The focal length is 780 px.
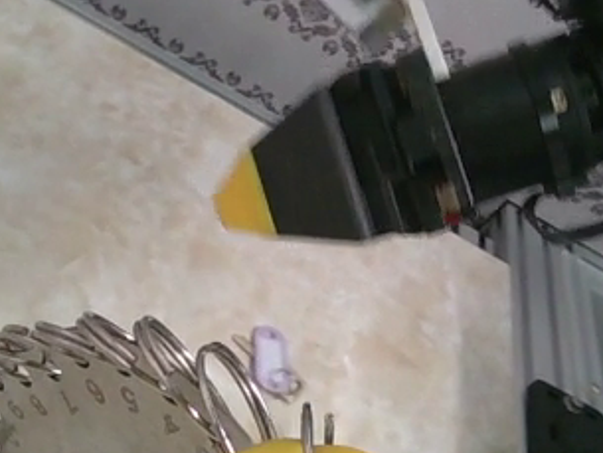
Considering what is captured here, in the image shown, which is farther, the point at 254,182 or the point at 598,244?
the point at 598,244

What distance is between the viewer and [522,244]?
2.333 feet

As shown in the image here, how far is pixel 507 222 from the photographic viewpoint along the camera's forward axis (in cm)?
72.7

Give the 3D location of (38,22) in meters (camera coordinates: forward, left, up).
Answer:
(0.579, 0.198, 0.153)

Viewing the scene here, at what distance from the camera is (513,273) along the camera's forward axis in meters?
0.673

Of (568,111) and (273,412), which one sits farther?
(273,412)

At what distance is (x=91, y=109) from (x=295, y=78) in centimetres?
22.4

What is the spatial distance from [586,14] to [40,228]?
1.067ft

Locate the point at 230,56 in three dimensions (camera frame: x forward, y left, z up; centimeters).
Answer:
(70.9, 6.5, 15.6)

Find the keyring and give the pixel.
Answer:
(82, 402)

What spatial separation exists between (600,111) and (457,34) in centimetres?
39.2

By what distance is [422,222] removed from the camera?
29.1 cm

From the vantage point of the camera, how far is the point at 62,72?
1.826ft

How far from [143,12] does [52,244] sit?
31.6 centimetres

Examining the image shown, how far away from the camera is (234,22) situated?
2.251 feet

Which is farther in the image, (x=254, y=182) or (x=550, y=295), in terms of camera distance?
(x=550, y=295)

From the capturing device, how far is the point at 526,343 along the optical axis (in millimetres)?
617

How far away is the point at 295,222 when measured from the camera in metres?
0.287
